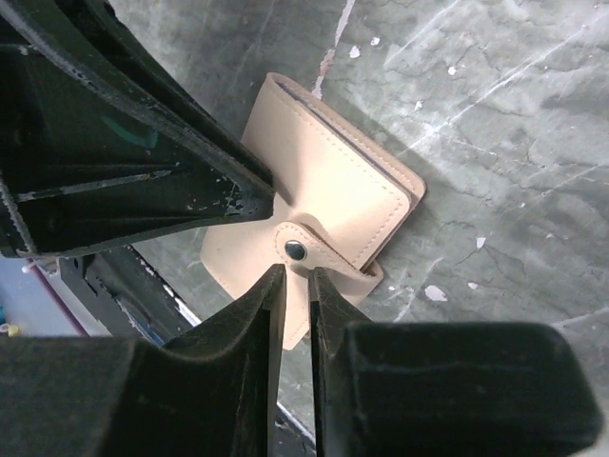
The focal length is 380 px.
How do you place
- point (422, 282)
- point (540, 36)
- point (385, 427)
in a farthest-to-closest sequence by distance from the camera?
1. point (422, 282)
2. point (540, 36)
3. point (385, 427)

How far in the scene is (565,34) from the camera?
3.96 inches

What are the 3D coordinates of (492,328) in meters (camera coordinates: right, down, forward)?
(0.016, 0.009, 0.033)

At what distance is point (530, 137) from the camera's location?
0.370 feet

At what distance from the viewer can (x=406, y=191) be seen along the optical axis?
128 mm

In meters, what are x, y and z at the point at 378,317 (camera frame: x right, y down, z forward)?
(0.030, 0.041, 0.168)

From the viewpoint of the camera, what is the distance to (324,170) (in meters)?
0.139

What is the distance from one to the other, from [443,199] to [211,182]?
81mm

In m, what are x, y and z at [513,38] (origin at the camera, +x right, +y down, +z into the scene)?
(0.058, -0.054, 0.107)

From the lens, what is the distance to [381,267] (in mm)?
158

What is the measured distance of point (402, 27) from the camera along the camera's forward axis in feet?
0.404

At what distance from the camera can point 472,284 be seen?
13.8cm

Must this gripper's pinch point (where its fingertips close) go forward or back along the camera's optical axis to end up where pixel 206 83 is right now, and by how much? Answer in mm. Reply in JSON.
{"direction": "forward", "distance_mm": 32}

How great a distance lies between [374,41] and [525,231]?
0.082 meters

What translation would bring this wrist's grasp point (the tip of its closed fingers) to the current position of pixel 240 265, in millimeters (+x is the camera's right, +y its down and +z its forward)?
(-32, 2, 33)

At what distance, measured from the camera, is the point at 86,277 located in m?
0.334

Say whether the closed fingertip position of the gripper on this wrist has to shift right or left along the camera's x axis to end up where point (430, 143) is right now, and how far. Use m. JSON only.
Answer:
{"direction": "right", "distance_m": 0.045}

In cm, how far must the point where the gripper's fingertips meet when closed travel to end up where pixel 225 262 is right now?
5.7

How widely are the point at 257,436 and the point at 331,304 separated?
36 mm

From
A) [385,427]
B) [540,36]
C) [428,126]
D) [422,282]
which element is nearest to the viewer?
[385,427]

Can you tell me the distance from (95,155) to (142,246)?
0.177 metres

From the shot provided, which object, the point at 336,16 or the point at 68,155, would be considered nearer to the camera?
the point at 68,155

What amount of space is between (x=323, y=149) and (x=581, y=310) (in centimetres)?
10.2

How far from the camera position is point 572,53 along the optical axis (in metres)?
0.101

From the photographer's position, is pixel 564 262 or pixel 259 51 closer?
pixel 564 262

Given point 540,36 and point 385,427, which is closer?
point 385,427
